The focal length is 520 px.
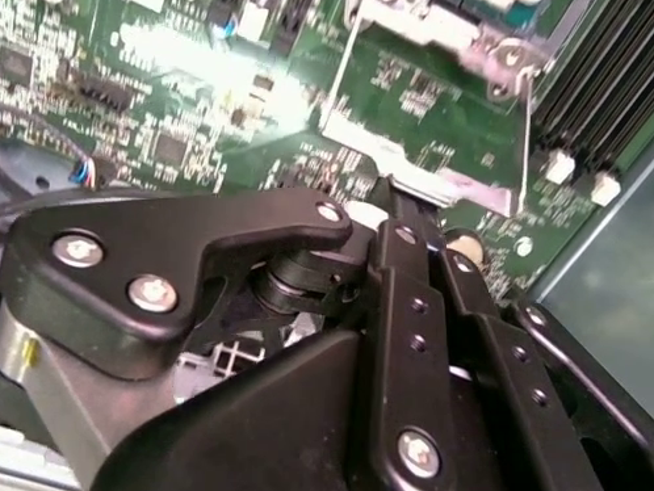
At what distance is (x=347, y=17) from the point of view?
171 millimetres

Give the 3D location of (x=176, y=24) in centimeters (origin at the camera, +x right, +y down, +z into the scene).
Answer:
(-5.0, -7.5, 17.7)

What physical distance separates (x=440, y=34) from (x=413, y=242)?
0.09m

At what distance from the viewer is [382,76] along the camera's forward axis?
0.595 ft

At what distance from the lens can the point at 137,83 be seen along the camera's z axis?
0.620 ft

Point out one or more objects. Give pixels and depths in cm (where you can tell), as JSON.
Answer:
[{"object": "silvery bar", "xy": [422, 173]}, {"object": "cpu cover", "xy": [448, 24], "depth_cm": 16.5}]

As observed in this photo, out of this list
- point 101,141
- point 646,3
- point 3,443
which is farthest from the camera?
point 101,141

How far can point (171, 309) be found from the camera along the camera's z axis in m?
0.07

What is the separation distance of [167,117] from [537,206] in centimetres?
14.8

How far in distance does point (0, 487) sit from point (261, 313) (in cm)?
14.4

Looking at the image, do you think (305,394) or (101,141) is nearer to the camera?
(305,394)

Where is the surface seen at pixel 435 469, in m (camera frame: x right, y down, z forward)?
(0.013, 0.027, 0.061)

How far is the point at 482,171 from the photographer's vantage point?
0.652 feet

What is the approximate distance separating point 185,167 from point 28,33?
2.67 inches

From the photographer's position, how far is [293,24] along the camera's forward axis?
161mm

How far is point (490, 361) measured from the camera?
8.9 cm

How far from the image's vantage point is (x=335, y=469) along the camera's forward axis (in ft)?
0.21

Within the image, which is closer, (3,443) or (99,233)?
(99,233)
